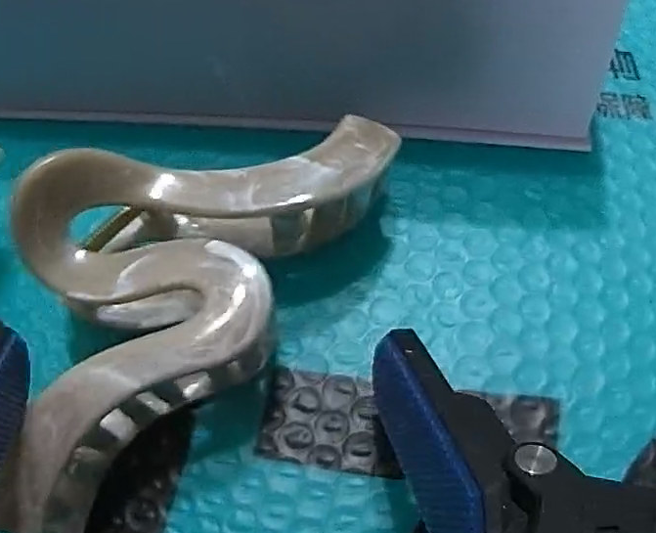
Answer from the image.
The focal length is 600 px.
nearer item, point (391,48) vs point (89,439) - point (89,439)
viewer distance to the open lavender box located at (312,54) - 15.1 centimetres
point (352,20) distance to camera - 14.0 centimetres
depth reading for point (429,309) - 14.9 centimetres
